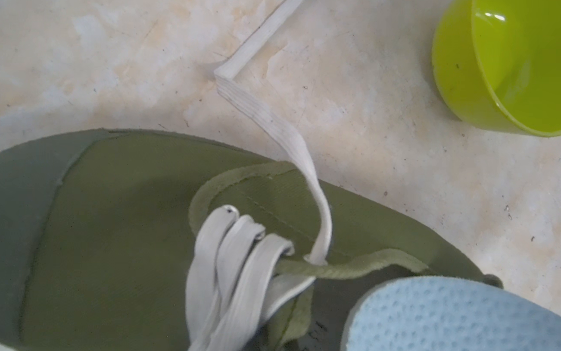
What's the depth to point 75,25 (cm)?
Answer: 14.1 cm
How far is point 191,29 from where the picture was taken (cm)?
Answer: 16.1 cm
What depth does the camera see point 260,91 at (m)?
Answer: 0.174 m
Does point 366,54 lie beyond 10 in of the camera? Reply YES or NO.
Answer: NO
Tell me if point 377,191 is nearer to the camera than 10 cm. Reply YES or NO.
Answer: NO
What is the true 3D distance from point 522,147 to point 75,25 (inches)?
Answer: 12.7 in
